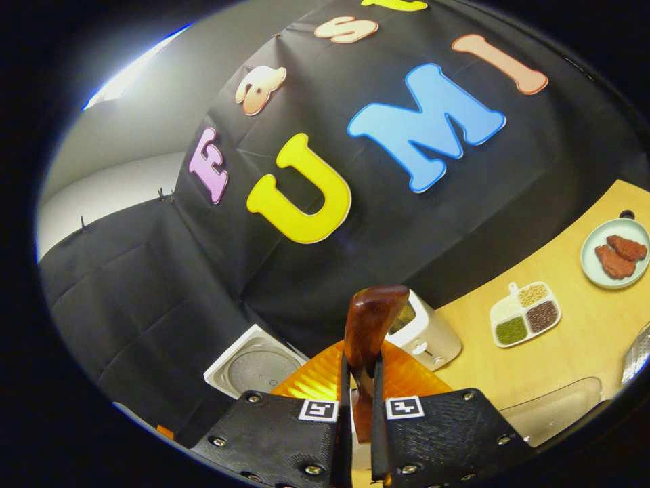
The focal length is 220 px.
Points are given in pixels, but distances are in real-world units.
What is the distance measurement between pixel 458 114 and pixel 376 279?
0.600 m

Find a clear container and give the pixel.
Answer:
[641,346]

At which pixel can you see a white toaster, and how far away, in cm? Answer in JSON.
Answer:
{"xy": [422, 332], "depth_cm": 37.6}

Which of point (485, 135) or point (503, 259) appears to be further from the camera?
point (503, 259)

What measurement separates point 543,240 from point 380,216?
49.0 centimetres

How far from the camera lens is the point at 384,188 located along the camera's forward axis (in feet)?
1.828

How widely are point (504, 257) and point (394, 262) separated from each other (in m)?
0.333

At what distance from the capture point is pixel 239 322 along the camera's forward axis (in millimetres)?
1008

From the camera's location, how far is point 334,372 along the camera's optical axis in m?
0.093

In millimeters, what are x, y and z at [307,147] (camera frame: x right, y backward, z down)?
(-61, -596, -326)

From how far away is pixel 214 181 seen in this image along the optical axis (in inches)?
31.82

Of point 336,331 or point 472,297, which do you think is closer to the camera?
point 472,297

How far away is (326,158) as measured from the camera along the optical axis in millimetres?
594

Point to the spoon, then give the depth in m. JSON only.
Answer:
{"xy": [367, 325], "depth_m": 0.088}

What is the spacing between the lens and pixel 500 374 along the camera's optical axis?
0.235m

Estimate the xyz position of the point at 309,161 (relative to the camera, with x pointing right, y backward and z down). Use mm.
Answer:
(-52, -605, -274)

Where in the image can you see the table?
[573,353]

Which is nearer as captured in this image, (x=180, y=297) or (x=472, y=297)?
(x=472, y=297)

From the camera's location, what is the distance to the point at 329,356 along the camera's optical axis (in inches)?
4.31

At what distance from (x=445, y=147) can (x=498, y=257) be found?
372 millimetres

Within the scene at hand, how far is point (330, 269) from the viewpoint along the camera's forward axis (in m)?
0.717
